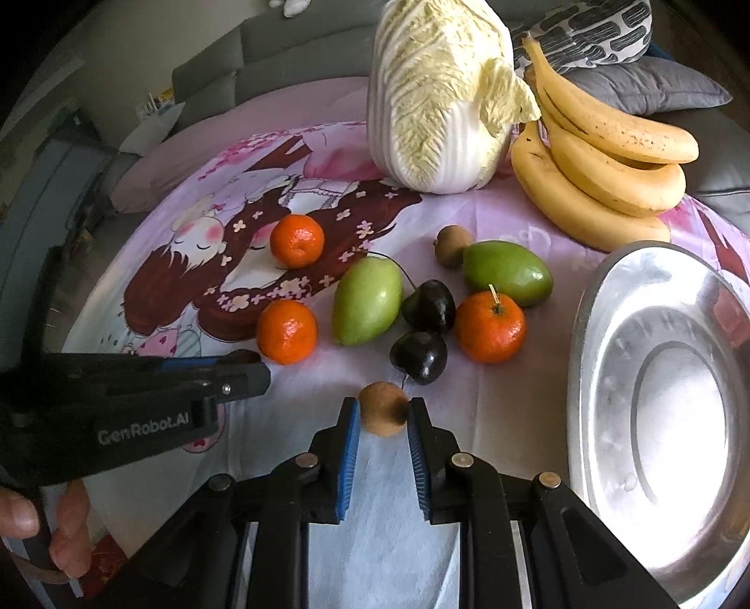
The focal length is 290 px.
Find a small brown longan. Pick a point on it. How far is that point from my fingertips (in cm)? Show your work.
Where the fingertips would meet: pixel (382, 408), depth ~ 12.9 cm
Small brown longan: pixel (383, 407), depth ~ 12.5 cm
Ahead = object depth - fingertip depth = 12.5 - 12.9 = -0.4 cm
Right of the fingertips ~ 0.0 cm
Down from the fingertips ~ -0.2 cm
Distance = sqrt(ahead**2 + right**2 + down**2) = sqrt((-0.4)**2 + 0.0**2 + (-0.2)**2) = 0.4 cm
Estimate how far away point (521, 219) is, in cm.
18.8
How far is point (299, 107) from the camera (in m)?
0.555
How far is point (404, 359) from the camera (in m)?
0.141
